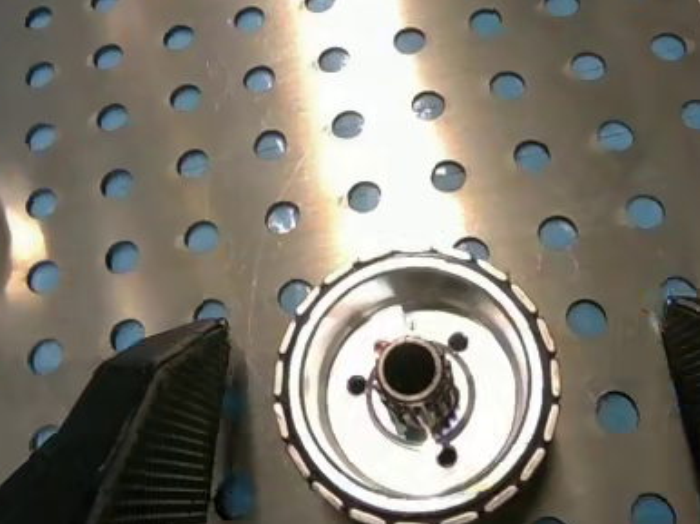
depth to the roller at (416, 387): 0.093 metres
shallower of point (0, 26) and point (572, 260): point (572, 260)
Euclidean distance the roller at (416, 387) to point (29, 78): 0.110 metres
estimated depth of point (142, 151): 0.135 metres
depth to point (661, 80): 0.123 metres
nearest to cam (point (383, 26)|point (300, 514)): point (300, 514)
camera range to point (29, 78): 0.150 metres
